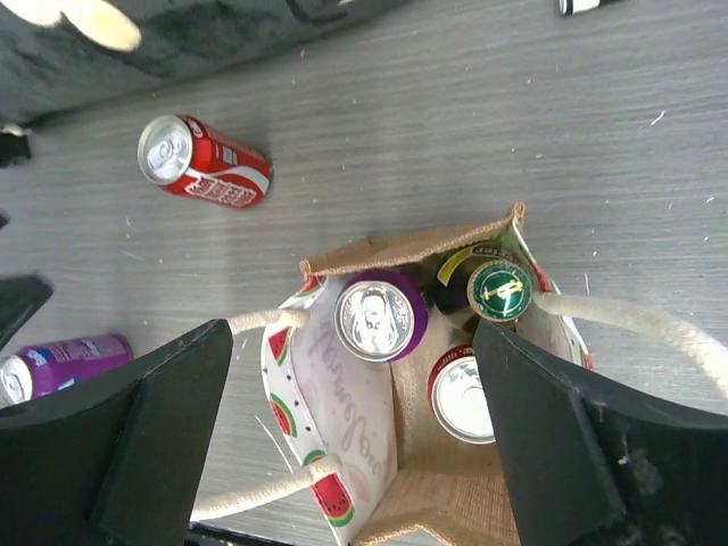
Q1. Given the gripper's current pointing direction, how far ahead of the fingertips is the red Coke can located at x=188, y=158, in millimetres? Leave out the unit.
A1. 209

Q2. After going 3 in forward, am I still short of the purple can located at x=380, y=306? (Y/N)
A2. Y

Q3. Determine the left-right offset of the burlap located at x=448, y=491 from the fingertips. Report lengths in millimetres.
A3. right: 63

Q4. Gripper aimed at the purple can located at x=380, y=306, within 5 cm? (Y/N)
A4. N

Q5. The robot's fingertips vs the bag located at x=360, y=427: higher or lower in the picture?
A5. higher

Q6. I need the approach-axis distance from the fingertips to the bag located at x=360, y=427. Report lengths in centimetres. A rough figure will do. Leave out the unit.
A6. 5

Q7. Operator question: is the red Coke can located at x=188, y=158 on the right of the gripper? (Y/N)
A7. N

